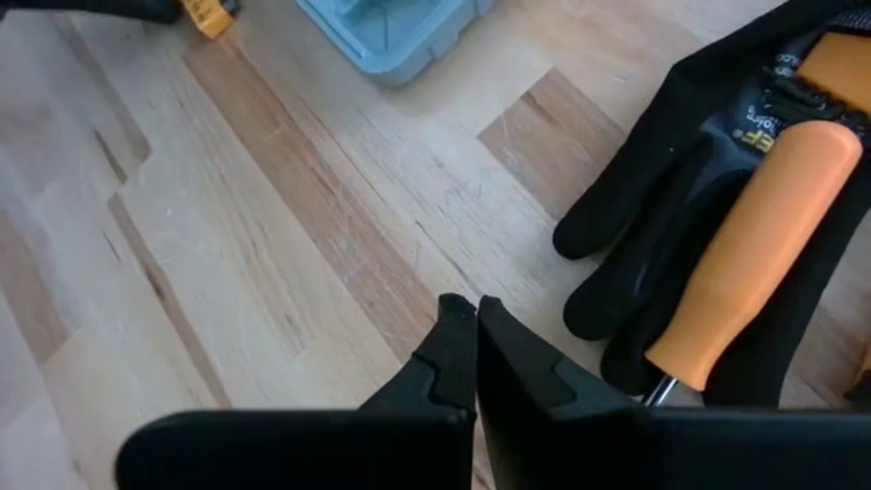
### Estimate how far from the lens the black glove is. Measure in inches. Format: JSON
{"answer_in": 6.1}

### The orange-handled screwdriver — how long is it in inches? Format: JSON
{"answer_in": 3.5}

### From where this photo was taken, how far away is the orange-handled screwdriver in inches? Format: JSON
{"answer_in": 5.3}

